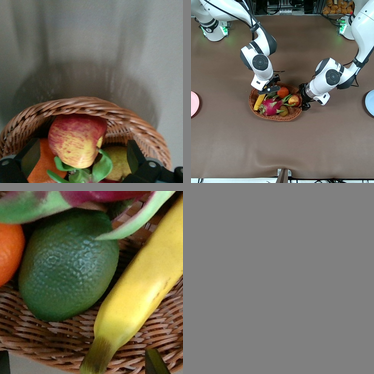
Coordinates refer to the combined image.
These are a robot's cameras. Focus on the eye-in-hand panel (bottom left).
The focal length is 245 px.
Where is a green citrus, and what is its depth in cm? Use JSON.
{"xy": [67, 262], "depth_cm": 14.9}
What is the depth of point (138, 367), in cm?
17.7
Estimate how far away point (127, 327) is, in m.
0.16
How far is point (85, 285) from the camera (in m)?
0.16
